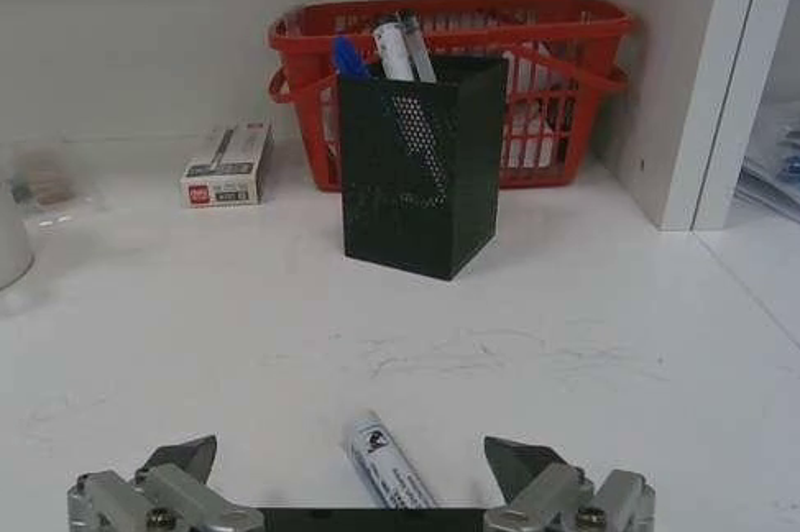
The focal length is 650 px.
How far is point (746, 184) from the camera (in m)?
0.44
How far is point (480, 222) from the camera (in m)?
0.38
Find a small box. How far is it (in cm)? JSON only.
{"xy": [224, 169], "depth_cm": 48.4}
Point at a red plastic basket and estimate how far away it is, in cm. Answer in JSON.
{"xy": [560, 38], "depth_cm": 40.2}
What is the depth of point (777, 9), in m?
0.33
